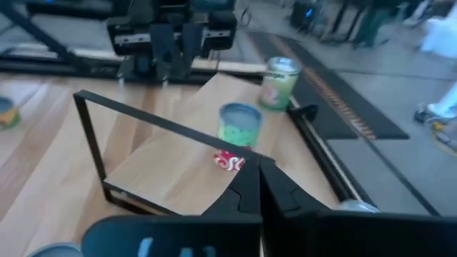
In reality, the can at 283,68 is 7 centimeters wide.
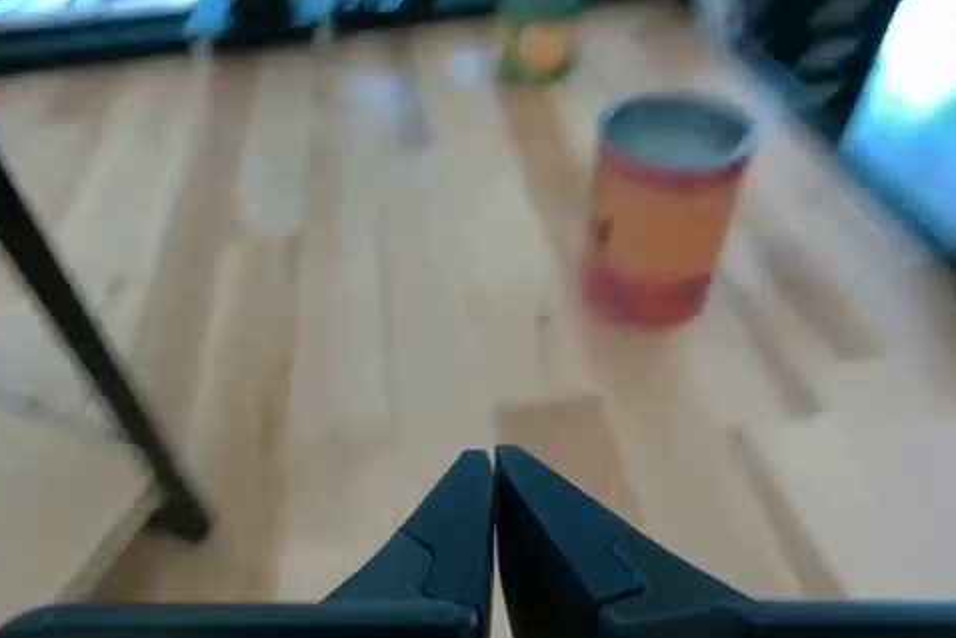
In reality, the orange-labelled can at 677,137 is 6 centimeters wide.
